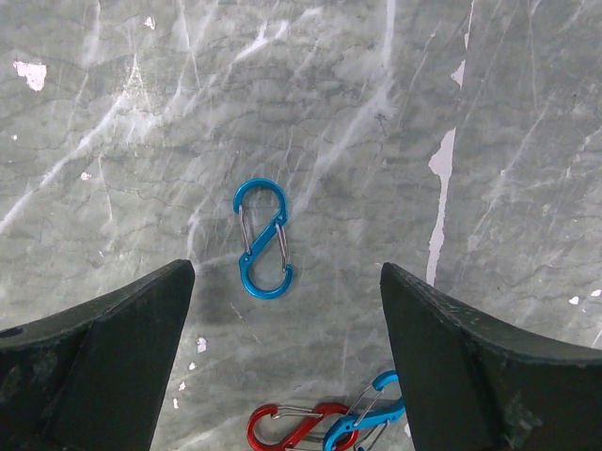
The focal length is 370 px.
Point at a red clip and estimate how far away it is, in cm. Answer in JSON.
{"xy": [314, 415], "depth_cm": 16.7}
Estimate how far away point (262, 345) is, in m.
0.17
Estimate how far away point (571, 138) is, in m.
0.16
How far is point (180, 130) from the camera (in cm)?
15.6
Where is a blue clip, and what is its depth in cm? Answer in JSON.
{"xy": [275, 227], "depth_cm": 16.1}
